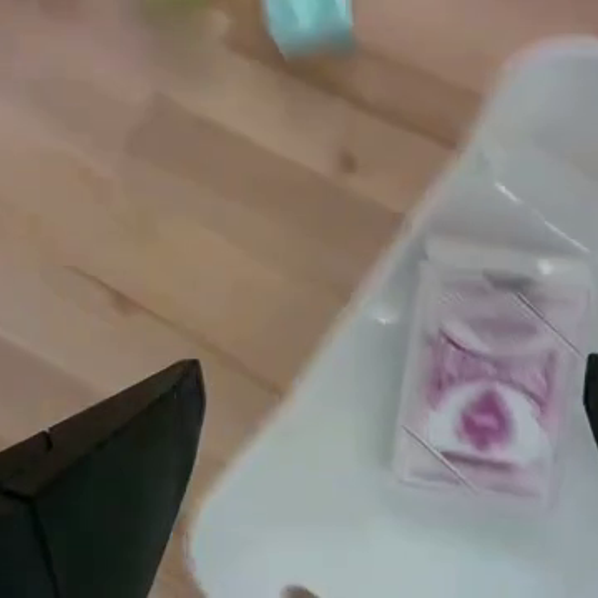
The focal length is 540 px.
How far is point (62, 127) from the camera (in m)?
0.244
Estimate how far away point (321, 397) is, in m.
0.237
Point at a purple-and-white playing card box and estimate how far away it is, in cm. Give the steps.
Location: (504, 299)
Endpoints: (477, 492), (511, 251)
Span in pixels = √((511 - 477)² + (492 - 251)²) = 243 px
Physical span ≈ 9.6 cm
Depth = focal length × physical span / span in pixels = 540 × 9.6 / 243 = 21.3 cm
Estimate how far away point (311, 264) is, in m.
0.235
